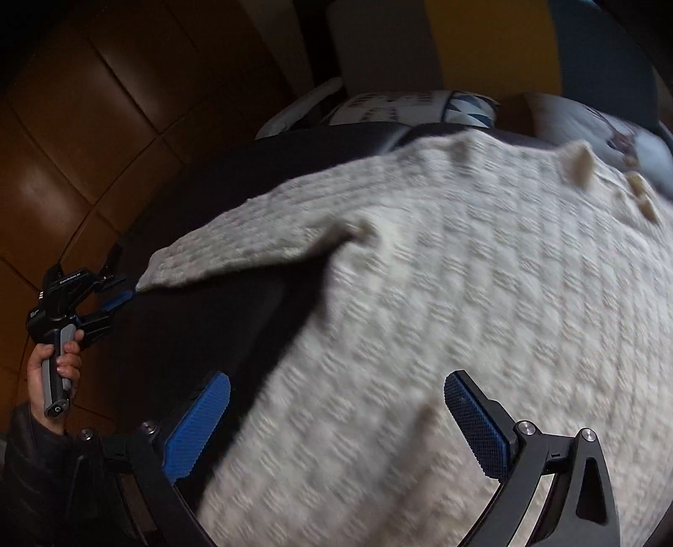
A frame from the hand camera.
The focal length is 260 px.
(1) Is pixel (360, 476) nearer to the camera than pixel (272, 444), or the other way round?
Solution: pixel (360, 476)
(2) What's the depth of pixel (547, 208) in this frame, in centimetres?
Solution: ~13.5 centimetres
(3) Can you tell how far pixel (427, 412) is from the camera, in centimetres?
Solution: ~10.9 centimetres
(4) What's the depth of pixel (380, 260) in this frame, in centimetres?
Solution: ~15.8 centimetres
(5) By how much does the camera's distance to pixel (474, 138) exceed its distance to pixel (448, 469), in centimetres?
Solution: ~10.2 centimetres
